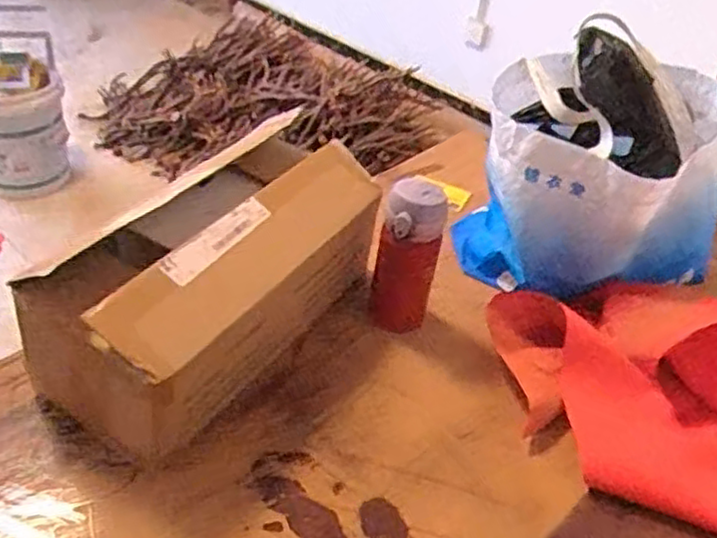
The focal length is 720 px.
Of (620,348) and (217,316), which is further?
(620,348)

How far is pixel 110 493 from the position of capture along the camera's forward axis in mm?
629

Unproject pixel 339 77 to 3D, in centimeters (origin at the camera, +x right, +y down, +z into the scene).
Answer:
(-7.1, -72.3, 270.8)

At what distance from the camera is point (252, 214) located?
69.3 cm

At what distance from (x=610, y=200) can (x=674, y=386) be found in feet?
0.657

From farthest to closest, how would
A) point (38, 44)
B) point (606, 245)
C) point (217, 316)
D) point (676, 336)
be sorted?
point (38, 44)
point (606, 245)
point (676, 336)
point (217, 316)

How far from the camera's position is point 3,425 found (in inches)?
25.71

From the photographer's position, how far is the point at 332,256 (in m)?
0.738

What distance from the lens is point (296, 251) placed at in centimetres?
68.2

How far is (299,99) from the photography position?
2614 millimetres

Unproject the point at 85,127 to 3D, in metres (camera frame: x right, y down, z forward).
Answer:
(-0.960, -0.498, 2.544)

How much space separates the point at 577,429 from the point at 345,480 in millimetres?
232

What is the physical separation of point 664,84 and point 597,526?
0.430 meters

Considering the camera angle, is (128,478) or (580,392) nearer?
(128,478)

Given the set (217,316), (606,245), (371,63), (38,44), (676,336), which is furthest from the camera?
(371,63)

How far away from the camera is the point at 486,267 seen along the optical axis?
0.889m

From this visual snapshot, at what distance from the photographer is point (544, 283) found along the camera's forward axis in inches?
33.54

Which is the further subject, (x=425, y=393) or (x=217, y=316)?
(x=425, y=393)

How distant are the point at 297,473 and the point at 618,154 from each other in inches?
19.93

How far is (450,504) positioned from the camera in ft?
2.094

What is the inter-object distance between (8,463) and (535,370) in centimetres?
50.3

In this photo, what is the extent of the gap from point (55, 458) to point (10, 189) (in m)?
1.924

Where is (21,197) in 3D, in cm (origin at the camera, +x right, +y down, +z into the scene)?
(-107.8, -22.9, 231.8)
